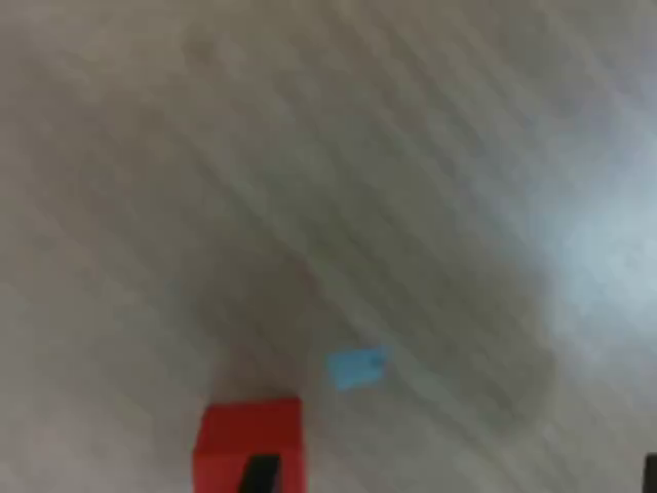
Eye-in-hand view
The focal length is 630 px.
Camera-to-pixel 572,116 range? Round it. Use a full sentence.
The estimated depth of pixel 572,116 from the camera is 15 centimeters.
What's the 3D distance pixel 395,315 to pixel 260,409? Round it. Use a full sentence.
Pixel 260,409 lies at a distance from pixel 395,315 of about 4 centimeters.
Camera distance of pixel 272,97? Round it. Use a full sentence.
From the viewpoint of this photo, pixel 272,97 is 15 centimeters away.
For the log: distance between pixel 203,313 and pixel 272,97? Round it. Use a full sentence.
The real-world distance between pixel 203,313 and pixel 272,97 is approximately 6 centimeters.
